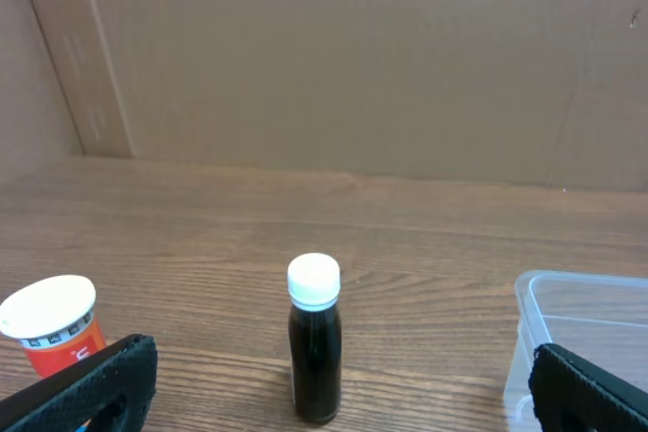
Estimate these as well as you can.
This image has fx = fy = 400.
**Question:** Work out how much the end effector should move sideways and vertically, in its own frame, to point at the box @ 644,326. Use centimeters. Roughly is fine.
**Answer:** Right 19 cm, down 10 cm

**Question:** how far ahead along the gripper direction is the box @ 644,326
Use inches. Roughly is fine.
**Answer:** Approx. 5 in

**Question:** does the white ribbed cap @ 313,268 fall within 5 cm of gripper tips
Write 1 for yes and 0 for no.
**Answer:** 0

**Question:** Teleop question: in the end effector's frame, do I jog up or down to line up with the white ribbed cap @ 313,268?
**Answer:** Down

